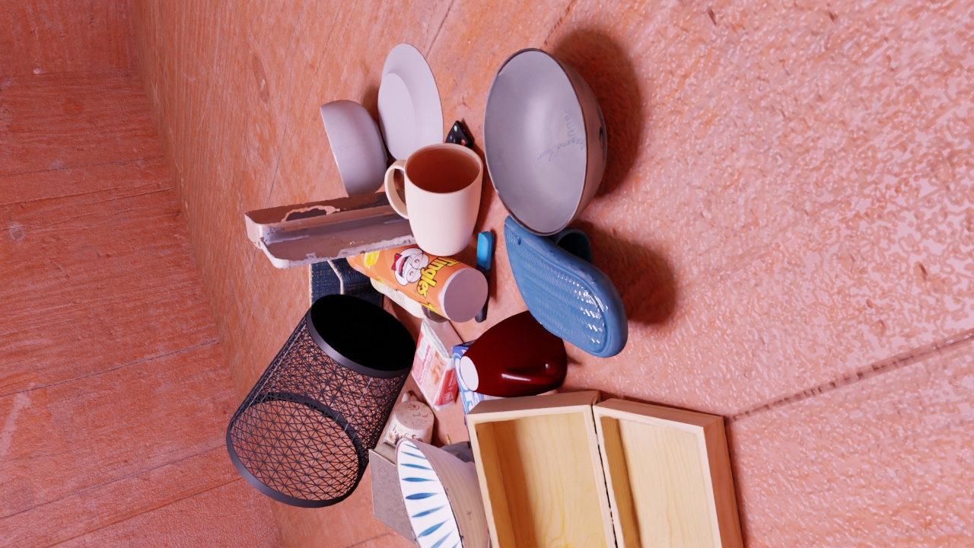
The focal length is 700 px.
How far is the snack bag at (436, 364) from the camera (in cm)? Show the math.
Edges: (440, 322), (435, 410)
Actual size parallel to the image plane ≈ 11.7 cm
Apparent size = sqrt((440 - 435)^2 + (410 - 322)^2) = 88 px
Depth = focal length * actual size / apparent size = 700 * 11.7 / 88 = 93.1 cm
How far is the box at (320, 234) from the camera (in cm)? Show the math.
Edges: (251, 242), (404, 219)
Actual size parallel to the image plane ≈ 18.6 cm
Apparent size = sqrt((404 - 251)^2 + (242 - 219)^2) = 155 px
Depth = focal length * actual size / apparent size = 700 * 18.6 / 155 = 84.0 cm
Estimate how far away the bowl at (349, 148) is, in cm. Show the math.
Edges: (342, 100), (373, 192)
Actual size parallel to the image plane ≈ 13.0 cm
Apparent size = sqrt((373 - 342)^2 + (192 - 100)^2) = 97 px
Depth = focal length * actual size / apparent size = 700 * 13.0 / 97 = 93.8 cm
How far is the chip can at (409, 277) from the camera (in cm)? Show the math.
Edges: (352, 255), (472, 319)
Actual size parallel to the image plane ≈ 16.2 cm
Apparent size = sqrt((472 - 352)^2 + (319 - 255)^2) = 136 px
Depth = focal length * actual size / apparent size = 700 * 16.2 / 136 = 83.4 cm
